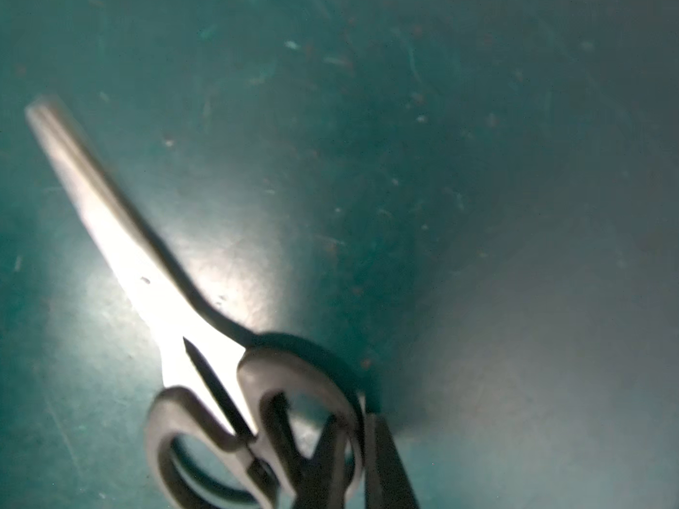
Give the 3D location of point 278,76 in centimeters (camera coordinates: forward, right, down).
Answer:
(7.0, -1.3, -3.5)

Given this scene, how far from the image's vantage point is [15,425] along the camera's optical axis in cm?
9.5

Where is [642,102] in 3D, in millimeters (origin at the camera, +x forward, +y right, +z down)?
(72, 66, -31)

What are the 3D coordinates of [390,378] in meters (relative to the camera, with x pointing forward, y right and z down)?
(0.091, 0.014, 0.033)

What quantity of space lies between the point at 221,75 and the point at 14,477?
0.130 metres

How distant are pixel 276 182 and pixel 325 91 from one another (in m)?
0.021

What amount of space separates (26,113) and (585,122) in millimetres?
123

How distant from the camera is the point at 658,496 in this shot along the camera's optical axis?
105mm

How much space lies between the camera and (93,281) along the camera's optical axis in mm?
82

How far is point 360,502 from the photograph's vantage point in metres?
0.066

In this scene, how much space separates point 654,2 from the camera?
6.6 centimetres

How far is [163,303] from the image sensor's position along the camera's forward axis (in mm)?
81

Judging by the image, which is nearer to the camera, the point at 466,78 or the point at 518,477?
the point at 466,78

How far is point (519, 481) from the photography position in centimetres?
10.3

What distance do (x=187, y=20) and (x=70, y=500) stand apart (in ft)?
0.445

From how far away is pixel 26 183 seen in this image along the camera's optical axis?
0.075m

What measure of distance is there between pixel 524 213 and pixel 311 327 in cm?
5.9

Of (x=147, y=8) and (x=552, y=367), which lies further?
(x=552, y=367)

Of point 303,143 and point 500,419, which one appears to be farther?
point 500,419

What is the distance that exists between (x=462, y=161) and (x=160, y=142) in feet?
0.224

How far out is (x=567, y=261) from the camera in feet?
0.269
